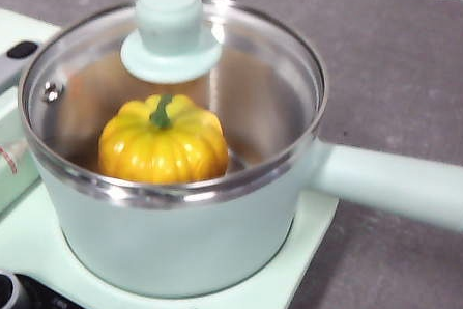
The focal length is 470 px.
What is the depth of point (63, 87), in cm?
27.3
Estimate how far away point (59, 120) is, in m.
0.269
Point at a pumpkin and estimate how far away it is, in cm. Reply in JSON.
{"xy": [162, 142], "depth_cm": 27.4}
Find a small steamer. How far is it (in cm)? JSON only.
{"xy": [178, 223], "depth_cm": 21.1}
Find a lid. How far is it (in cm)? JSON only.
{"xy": [172, 44], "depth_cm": 21.4}
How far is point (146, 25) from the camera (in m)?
0.211
